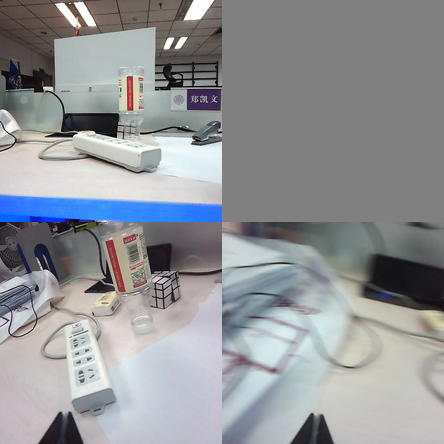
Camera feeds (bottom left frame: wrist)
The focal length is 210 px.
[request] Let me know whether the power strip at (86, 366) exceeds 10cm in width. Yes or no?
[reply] No.
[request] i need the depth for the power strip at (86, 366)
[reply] Roughly 30.8cm.
